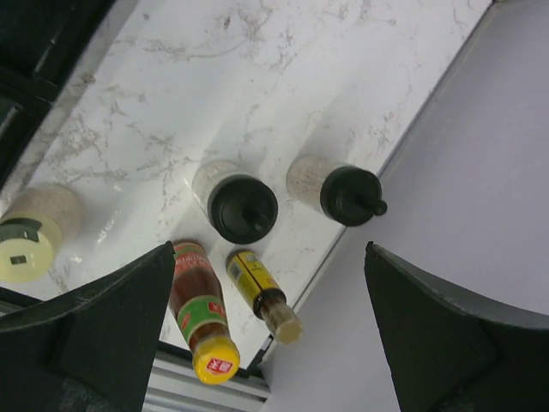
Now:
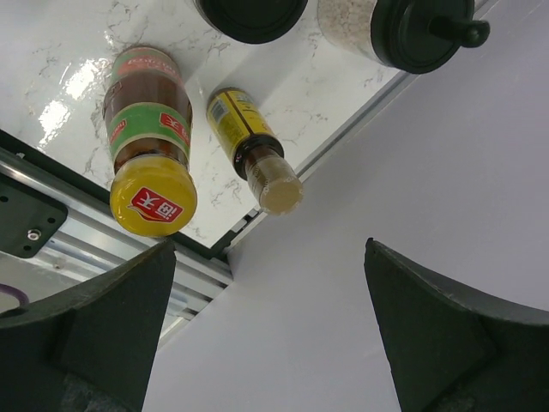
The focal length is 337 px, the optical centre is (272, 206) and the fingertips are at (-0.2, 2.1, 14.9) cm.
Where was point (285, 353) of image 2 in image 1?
out of view
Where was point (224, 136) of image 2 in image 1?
[243, 291]
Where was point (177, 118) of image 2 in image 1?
[216, 302]
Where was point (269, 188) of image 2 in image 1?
[280, 329]
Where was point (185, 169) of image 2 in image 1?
[229, 337]
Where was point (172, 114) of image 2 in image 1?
[213, 300]
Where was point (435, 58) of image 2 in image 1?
[361, 217]
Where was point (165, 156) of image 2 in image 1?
[217, 334]
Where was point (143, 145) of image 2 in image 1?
[204, 329]
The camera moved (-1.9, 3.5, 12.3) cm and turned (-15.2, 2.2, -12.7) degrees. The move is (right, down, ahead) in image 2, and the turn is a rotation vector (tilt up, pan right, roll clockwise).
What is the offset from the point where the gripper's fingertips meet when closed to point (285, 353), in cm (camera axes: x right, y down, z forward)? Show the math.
In image 1: out of view, so can't triangulate
Depth: about 34.4 cm
Right of the camera = (x - centre x) * depth / focal length = (285 - 272) * 34.4 / 337 = 1.3 cm
Down from the camera = (y - centre y) * depth / focal length = (353 - 206) * 34.4 / 337 = 15.0 cm
From the fingertips = (right, down, depth) - fingertips = (1.3, 15.0, 34.4) - (-0.2, 2.1, 14.9) = (1.5, 12.9, 19.5) cm
If I closed now, would that point be between the fingertips? no
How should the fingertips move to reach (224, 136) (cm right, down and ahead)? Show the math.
In image 1: (243, 291)
Lens distortion: small
With the camera's turn undone = (243, 291) rotated by (15.2, -2.2, 12.7) degrees = (223, 191)
Parallax in y = 191 - 136 = 55 px
Pixels from centre = 191 - 206 = -15 px
Depth = (focal length * move down - pixels from centre * move ahead) / parallax = (337 * 3.5 - (-15) * 12.3) / 55 = (1179.5 - (-184.5)) / 55 = 1364 / 55 = 24.8 cm
Right of the camera = (x - centre x) * depth / focal length = (224 - 272) * 24.8 / 337 = -3.5 cm
Down from the camera = (y - centre y) * depth / focal length = (136 - 206) * 24.8 / 337 = -5.2 cm
From the fingertips = (right, down, depth) - fingertips = (-3.5, -5.2, 24.8) - (-0.2, 2.1, 14.9) = (-3.3, -7.3, 9.9) cm
If I closed now, would that point be between the fingertips? no
